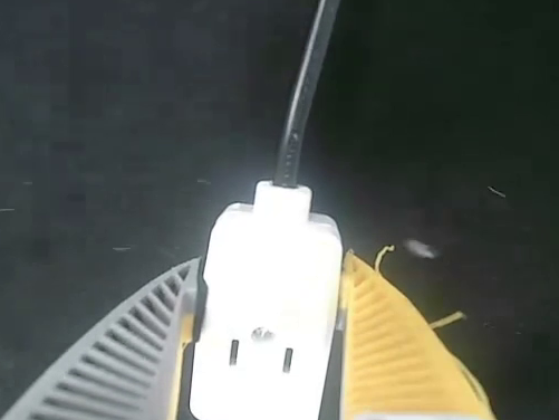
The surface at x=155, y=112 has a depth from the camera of 142 mm.
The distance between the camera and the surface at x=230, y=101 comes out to 142 mm.
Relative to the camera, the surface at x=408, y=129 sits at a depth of 151 mm.
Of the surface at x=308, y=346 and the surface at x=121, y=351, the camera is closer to the surface at x=121, y=351.
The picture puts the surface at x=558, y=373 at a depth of 210 mm.
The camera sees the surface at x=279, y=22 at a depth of 132 mm.
